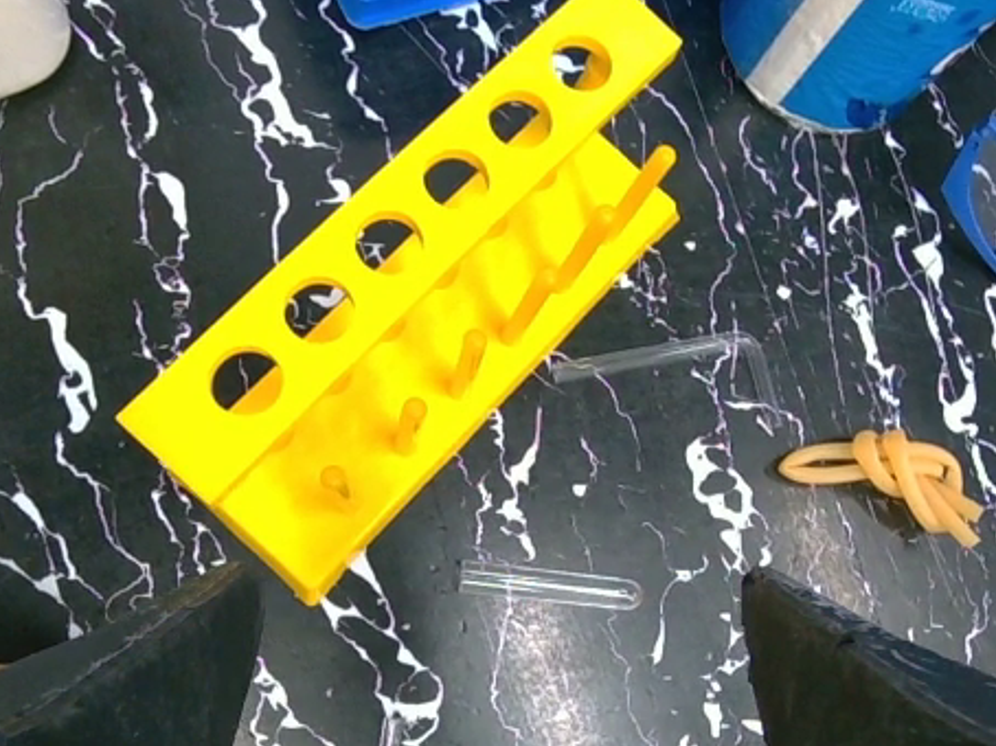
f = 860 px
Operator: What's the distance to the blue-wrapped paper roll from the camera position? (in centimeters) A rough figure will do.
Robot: 35 centimeters
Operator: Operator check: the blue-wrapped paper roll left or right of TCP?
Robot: right
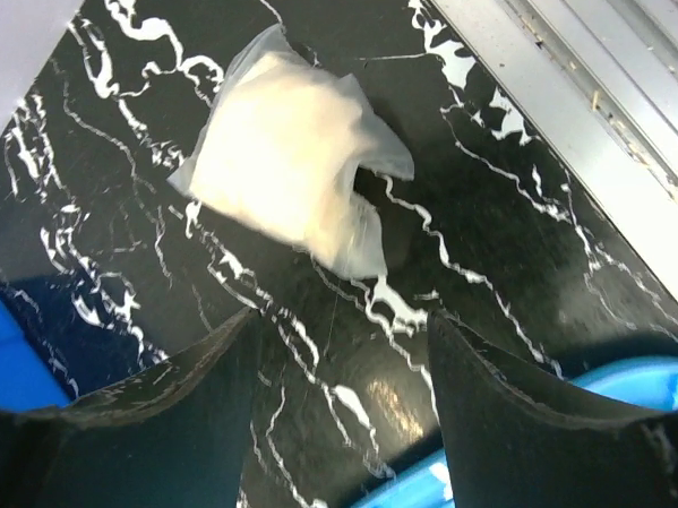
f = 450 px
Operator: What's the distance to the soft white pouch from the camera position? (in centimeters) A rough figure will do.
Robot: 19 centimeters
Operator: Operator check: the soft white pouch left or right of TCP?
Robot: left
